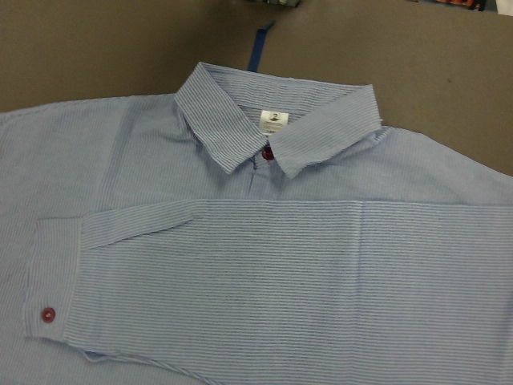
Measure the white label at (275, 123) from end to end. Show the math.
Real size ≈ 2.6 cm
Edges: (259, 122), (286, 125)
Size in pixels = √((286 − 259)² + (125 − 122)²) = 27 px
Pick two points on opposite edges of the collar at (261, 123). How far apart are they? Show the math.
Real size ≈ 16.5 cm
Edges: (183, 113), (362, 138)
Size in pixels = √((362 − 183)² + (138 − 113)²) = 181 px
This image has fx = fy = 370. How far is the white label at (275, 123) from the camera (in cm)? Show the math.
Distance from the camera = focal length × real size ÷ size in pixels = 370 × 2.6 ÷ 27 = 35.6 cm
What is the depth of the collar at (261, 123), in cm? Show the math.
Distance from the camera = focal length × real size ÷ size in pixels = 370 × 16.5 ÷ 181 = 33.7 cm
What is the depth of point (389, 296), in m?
0.308
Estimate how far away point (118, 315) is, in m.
0.317
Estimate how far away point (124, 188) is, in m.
0.343
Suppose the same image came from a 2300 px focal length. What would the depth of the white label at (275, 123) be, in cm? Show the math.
Distance from the camera = focal length × real size ÷ size in pixels = 2300 × 2.6 ÷ 27 = 221.5 cm
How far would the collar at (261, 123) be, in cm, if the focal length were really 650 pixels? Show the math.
Distance from the camera = focal length × real size ÷ size in pixels = 650 × 16.5 ÷ 181 = 59.3 cm
